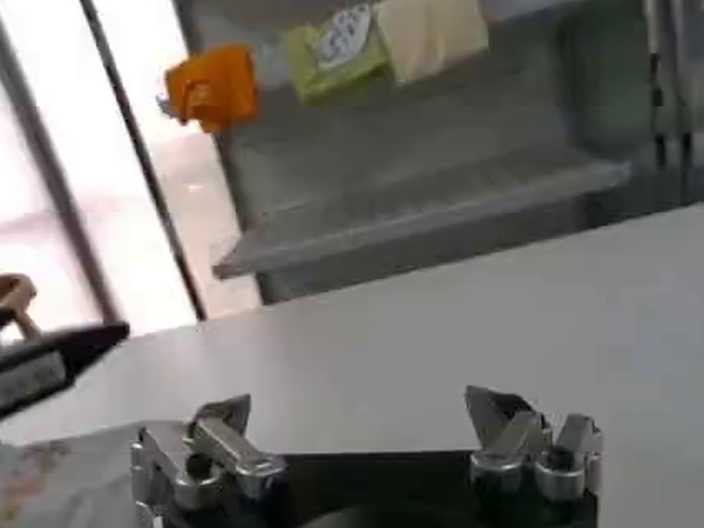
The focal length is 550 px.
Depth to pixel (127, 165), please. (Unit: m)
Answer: 1.82
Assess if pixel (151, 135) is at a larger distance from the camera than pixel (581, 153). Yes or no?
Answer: Yes
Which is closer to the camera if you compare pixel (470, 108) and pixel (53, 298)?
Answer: pixel (470, 108)
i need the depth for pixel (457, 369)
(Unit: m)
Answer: 0.42
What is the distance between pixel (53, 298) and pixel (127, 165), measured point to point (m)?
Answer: 0.63
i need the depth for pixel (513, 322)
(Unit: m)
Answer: 0.47
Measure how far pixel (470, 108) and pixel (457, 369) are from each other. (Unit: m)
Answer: 1.17
